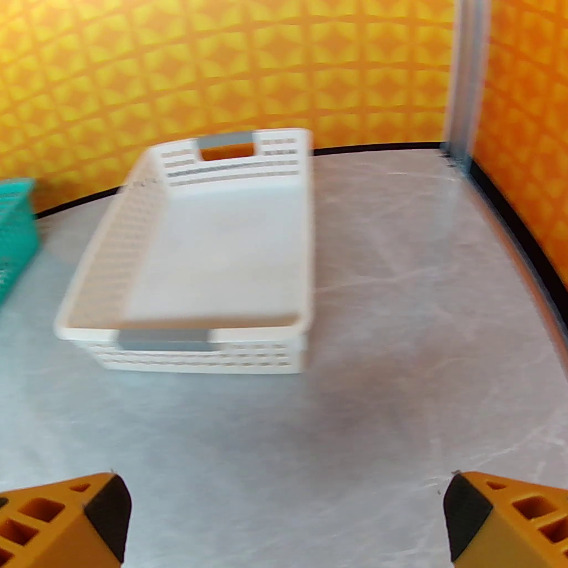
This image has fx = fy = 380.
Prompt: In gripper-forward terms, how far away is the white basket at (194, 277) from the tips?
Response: Around 0.304 m forward.

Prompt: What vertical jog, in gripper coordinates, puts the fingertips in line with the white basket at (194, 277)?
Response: It's 0.067 m down in the gripper's frame.

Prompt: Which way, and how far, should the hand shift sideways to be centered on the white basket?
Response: 0.093 m left or so.

